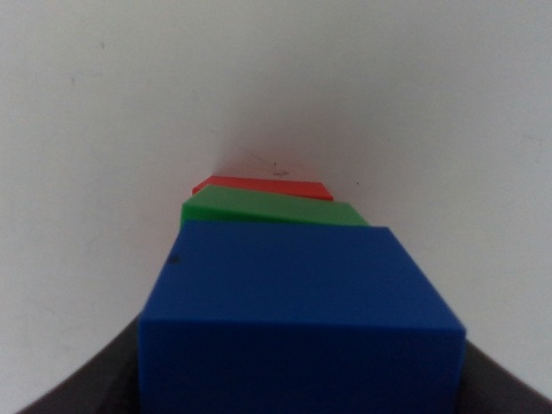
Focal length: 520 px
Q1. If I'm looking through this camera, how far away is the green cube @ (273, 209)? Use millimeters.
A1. 155 mm

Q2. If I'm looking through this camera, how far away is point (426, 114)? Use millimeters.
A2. 229 mm

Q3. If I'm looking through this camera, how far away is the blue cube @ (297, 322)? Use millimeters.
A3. 88 mm

